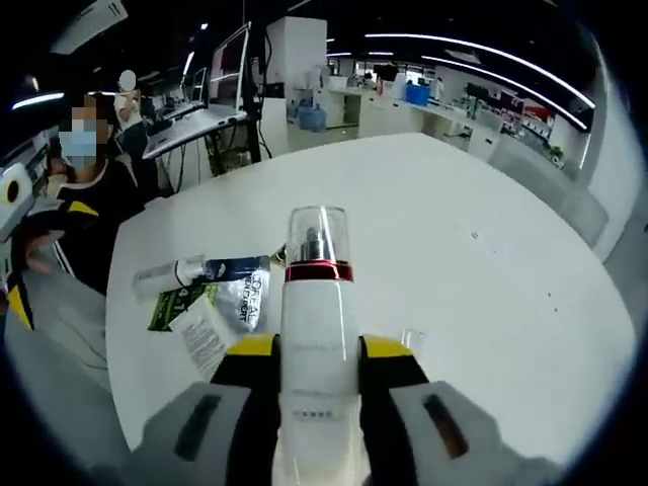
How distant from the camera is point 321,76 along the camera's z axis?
2.837 metres

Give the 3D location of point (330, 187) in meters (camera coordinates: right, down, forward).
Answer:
(0.017, -0.107, 0.406)

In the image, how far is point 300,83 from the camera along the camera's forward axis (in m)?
3.284

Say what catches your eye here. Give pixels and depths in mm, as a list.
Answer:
- white table (476, 253): 278 mm

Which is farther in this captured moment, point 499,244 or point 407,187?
point 407,187

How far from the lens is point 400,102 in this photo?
1.964 metres

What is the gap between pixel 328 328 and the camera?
0.092 m

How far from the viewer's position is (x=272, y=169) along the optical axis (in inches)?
18.65

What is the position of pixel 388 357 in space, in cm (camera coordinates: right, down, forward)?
(2.9, 5.0, 8.0)

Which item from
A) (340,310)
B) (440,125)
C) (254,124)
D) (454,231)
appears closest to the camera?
(340,310)

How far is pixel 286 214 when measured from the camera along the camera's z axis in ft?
1.129

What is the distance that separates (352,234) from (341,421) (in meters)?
0.260

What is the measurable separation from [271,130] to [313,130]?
63.49 inches

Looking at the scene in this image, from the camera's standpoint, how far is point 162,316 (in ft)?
0.653

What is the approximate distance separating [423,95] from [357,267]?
2.744m

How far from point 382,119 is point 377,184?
2.464 m

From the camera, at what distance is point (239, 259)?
267 mm

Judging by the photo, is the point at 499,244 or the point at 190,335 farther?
the point at 499,244
